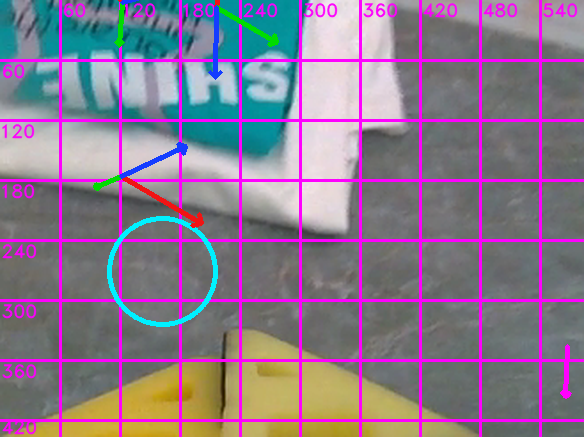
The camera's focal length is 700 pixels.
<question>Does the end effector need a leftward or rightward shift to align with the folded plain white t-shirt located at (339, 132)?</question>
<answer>Right</answer>
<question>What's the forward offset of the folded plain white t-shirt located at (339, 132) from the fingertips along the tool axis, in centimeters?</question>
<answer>Roughly 27.3 centimeters</answer>
